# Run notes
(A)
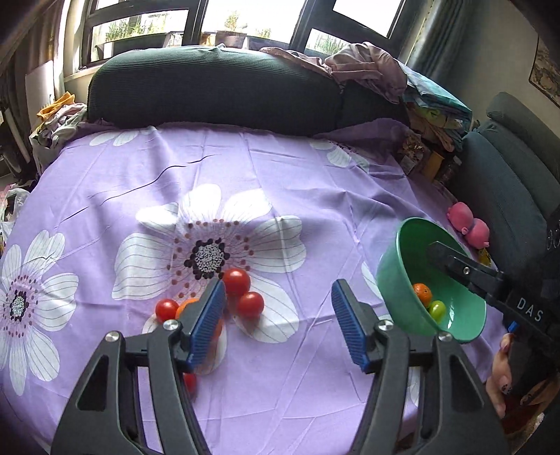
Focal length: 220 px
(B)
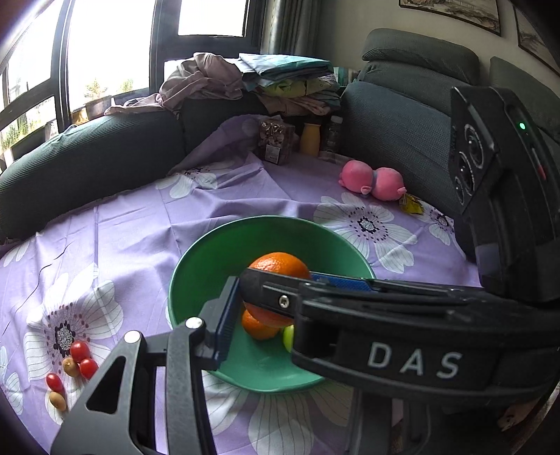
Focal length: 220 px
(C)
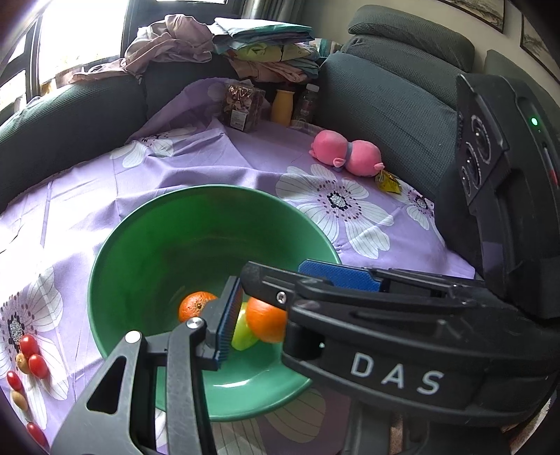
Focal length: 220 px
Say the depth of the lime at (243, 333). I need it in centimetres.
15.1

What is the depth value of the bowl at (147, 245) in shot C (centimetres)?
18.3

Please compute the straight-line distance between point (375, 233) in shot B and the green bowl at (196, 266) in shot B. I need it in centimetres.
33.0

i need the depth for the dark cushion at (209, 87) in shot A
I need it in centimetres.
42.0

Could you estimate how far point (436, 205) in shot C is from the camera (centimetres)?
41.0

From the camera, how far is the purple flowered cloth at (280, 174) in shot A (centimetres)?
38.1

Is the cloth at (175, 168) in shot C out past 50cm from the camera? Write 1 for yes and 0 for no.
0

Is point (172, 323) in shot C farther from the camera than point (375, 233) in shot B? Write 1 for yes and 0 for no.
0

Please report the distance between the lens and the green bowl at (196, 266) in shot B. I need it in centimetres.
22.1

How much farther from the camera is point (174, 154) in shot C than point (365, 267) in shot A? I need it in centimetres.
11.0

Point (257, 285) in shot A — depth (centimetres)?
23.6

